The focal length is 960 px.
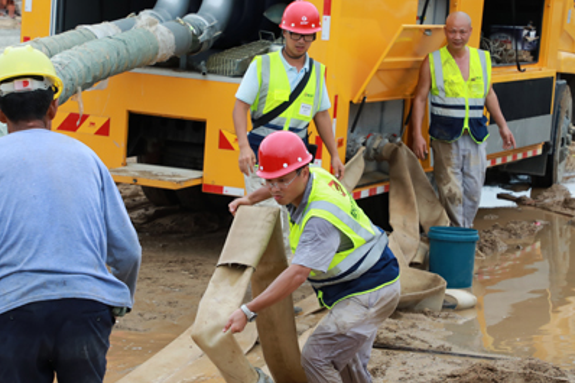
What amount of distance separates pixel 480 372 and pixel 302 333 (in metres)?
1.15

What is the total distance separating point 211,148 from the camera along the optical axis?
7224mm

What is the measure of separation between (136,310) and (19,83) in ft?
10.9

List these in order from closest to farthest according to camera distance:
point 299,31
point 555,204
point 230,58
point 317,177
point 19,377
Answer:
point 19,377, point 317,177, point 299,31, point 230,58, point 555,204

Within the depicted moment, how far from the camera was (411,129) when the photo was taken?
820 centimetres

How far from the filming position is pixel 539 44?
9.92m

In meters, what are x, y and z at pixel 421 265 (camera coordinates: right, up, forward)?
(1.02, -0.57, 7.40)

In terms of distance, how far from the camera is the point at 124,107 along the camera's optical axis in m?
7.46

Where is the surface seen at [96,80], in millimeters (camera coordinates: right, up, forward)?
(-1269, 738, 6356)

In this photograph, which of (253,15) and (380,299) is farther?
(253,15)

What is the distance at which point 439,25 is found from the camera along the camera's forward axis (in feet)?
26.4

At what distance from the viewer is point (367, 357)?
4.72 metres

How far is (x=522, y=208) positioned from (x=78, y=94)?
5.62 meters

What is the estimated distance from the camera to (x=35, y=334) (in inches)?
120

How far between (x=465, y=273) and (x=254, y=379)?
3108 millimetres

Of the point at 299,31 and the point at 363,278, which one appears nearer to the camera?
the point at 363,278

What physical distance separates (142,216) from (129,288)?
18.6 ft

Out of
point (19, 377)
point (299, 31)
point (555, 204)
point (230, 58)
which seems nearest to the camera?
point (19, 377)

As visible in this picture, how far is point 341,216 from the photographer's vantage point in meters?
4.19

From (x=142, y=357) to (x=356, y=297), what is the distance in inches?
64.8

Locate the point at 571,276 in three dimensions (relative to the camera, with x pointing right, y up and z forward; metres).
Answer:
(2.24, -0.67, 7.64)

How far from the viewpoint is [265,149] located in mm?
4087
